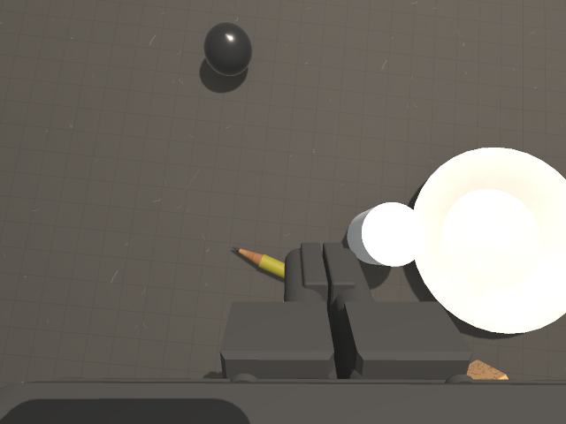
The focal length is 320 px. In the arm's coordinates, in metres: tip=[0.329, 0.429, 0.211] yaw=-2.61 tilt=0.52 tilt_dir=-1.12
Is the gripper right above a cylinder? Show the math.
Cylinder: pixel (386, 235)
Spot straight below the gripper: (290, 261)
Error right in the picture ≈ 0.071 m
Error up in the picture ≈ 0.020 m
Picture right, in the arm's axes = (cos(yaw), sin(yaw)) = (cos(-2.61), sin(-2.61)) = (-0.862, -0.507)
Picture up, in the arm's axes = (-sin(yaw), cos(yaw)) = (0.507, -0.862)
Move = error right × picture right + error up × picture up = 0.071 × (-0.862, -0.507) + 0.020 × (0.507, -0.862) = (-0.051, -0.053) m
Goal = tip + move = (0.329, 0.429) + (-0.051, -0.053) = (0.278, 0.376) m
Distance to move = √((-0.051)² + (-0.053)²) = 0.074 m
Lined up (within 0.02 m)? 0.074 ≥ 0.02, so no
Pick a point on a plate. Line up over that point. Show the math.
Plate: pixel (495, 239)
Spot straight below the gripper: (290, 261)
Error right in the picture ≈ 0.184 m
Error up in the picture ≈ 0.018 m
Picture right, in the arm's axes = (cos(yaw), sin(yaw)) = (cos(-2.61), sin(-2.61)) = (-0.862, -0.507)
Picture up, in the arm's axes = (-sin(yaw), cos(yaw)) = (0.507, -0.862)
Move = error right × picture right + error up × picture up = 0.184 × (-0.862, -0.507) + 0.018 × (0.507, -0.862) = (-0.149, -0.109) m
Goal = tip + move = (0.329, 0.429) + (-0.149, -0.109) = (0.180, 0.320) m
Distance to move = √((-0.149)² + (-0.109)²) = 0.185 m
Lined up before moving (within 0.02 m)? 0.185 ≥ 0.02, so no
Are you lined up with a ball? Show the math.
Ball: pixel (227, 49)
Spot straight below the gripper: (290, 261)
Error right in the picture ≈ -0.053 m
Error up in the picture ≈ 0.174 m
Picture right, in the arm's axes = (cos(yaw), sin(yaw)) = (cos(-2.61), sin(-2.61)) = (-0.862, -0.507)
Picture up, in the arm's axes = (-sin(yaw), cos(yaw)) = (0.507, -0.862)
Move = error right × picture right + error up × picture up = -0.053 × (-0.862, -0.507) + 0.174 × (0.507, -0.862) = (0.134, -0.123) m
Goal = tip + move = (0.329, 0.429) + (0.134, -0.123) = (0.463, 0.306) m
Distance to move = √(0.134² + (-0.123)²) = 0.182 m
Lined up (within 0.02 m)? 0.182 ≥ 0.02, so no
